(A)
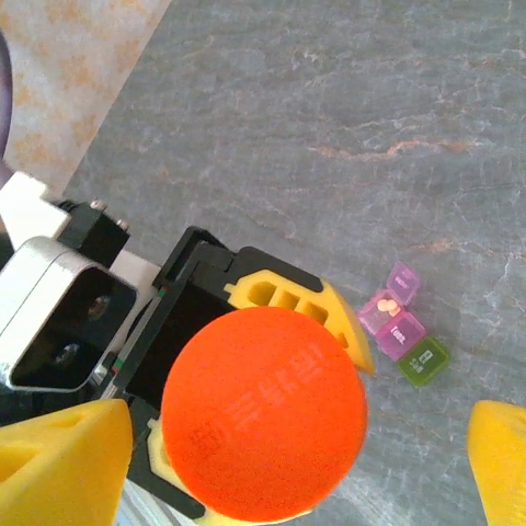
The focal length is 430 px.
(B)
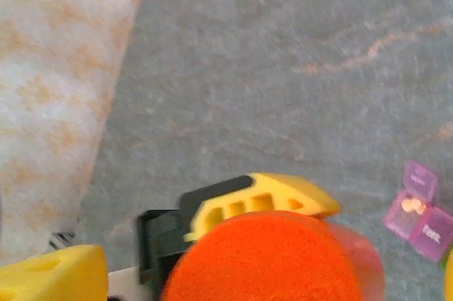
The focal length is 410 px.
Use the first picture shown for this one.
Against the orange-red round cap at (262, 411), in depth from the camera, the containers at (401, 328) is farther.
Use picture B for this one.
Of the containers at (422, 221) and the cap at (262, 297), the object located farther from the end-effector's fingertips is the containers.
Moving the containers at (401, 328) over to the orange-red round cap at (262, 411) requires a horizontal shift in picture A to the left.
